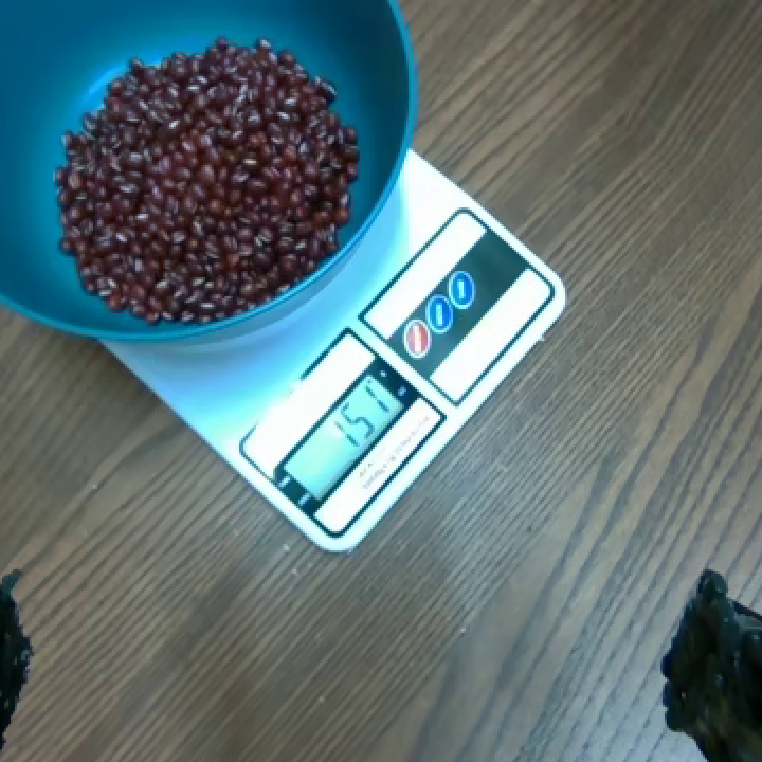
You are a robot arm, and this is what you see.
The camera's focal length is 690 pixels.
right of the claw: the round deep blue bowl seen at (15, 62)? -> No.
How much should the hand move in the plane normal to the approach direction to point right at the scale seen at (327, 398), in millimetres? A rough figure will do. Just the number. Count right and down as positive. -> (-14, 58)
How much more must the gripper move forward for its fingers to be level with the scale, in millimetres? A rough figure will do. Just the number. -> 180
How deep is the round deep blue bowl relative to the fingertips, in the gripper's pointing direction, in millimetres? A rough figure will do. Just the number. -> 212
